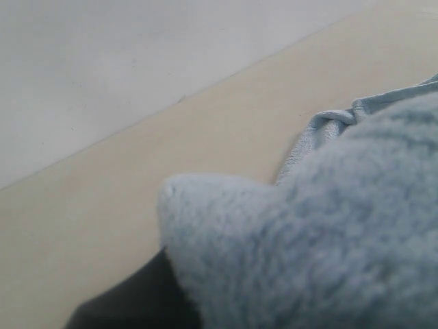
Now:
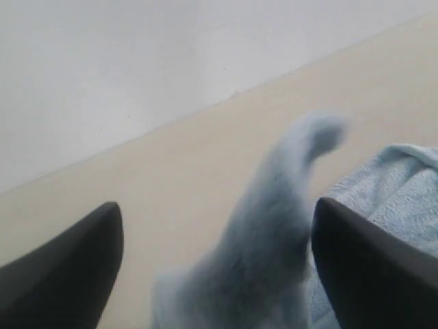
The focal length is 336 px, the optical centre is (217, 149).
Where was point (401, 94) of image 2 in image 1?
[335, 85]
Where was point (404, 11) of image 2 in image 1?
[334, 9]
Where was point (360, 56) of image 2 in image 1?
[297, 53]
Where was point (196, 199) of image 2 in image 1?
[146, 205]
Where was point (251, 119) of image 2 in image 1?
[198, 121]
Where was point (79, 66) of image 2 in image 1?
[10, 79]
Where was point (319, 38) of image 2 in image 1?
[258, 38]
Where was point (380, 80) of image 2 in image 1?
[316, 74]
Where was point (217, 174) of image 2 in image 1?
[166, 177]
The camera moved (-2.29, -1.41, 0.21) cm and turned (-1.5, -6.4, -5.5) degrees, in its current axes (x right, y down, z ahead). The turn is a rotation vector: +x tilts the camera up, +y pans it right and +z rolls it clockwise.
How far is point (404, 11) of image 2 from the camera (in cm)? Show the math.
In image 1: (334, 9)
Lens distortion: small
With the camera's turn undone = (334, 9) rotated by (1.5, 6.4, 5.5) degrees = (394, 6)
Disparity in x = 394 - 404 = -10 px
Pixels from centre = 394 - 217 = 177 px
Depth = (focal length · move right - pixels from centre · move ahead) / disparity = (336 · (-2.29) - 177 · 0.21) / (-10) = (-769.44 - 37.17) / (-10) = -806.61 / (-10) = 80.7 cm
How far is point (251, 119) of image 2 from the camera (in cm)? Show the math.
In image 1: (198, 121)
Lens distortion: small
With the camera's turn undone = (198, 121) rotated by (1.5, 6.4, 5.5) degrees = (239, 112)
Disparity in x = 239 - 251 = -12 px
Pixels from centre = 239 - 217 = 22 px
Depth = (focal length · move right - pixels from centre · move ahead) / disparity = (336 · (-2.29) - 22 · 0.21) / (-12) = (-769.44 - 4.62) / (-12) = -774.06 / (-12) = 64.5 cm
